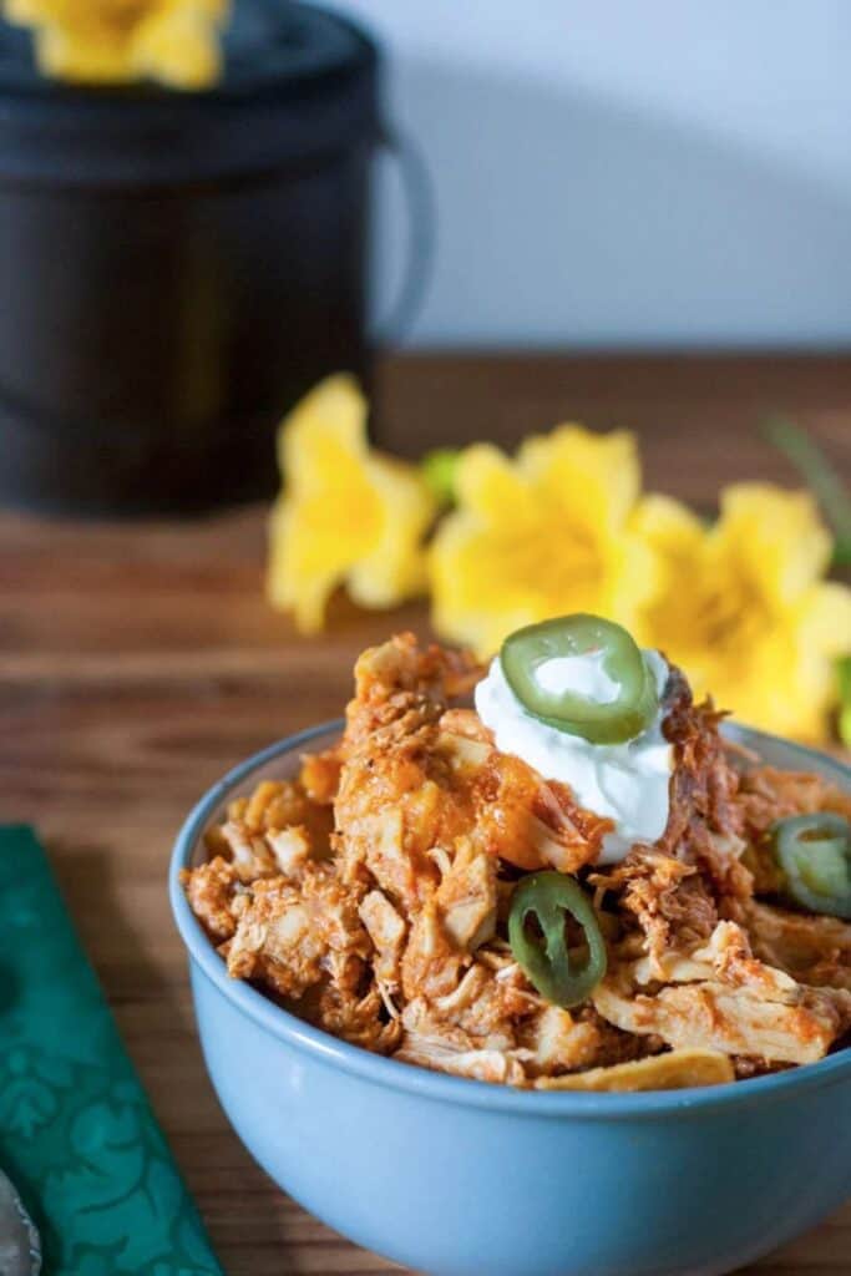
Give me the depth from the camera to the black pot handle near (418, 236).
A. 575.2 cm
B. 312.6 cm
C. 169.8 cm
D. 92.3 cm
D.
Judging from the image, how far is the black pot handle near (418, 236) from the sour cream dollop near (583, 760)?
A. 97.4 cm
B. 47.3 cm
B.
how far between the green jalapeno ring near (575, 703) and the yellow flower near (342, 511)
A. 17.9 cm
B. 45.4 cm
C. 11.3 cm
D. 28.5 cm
D.
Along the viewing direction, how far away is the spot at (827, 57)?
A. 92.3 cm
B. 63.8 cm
A.
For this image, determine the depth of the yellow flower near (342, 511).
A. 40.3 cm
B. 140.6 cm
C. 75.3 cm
C.
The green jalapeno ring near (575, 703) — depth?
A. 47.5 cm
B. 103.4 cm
A.
